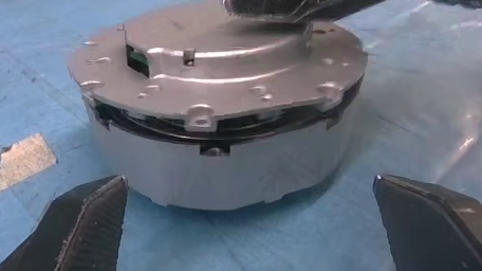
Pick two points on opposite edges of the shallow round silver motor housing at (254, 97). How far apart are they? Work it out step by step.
Actual span ≈ 8.0 cm
Endpoints: (94, 130), (363, 75)
Span in pixels = √((363 − 94)² + (130 − 75)²) = 275 px
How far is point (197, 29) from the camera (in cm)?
12.9
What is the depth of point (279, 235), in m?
0.130
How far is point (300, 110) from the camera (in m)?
0.113
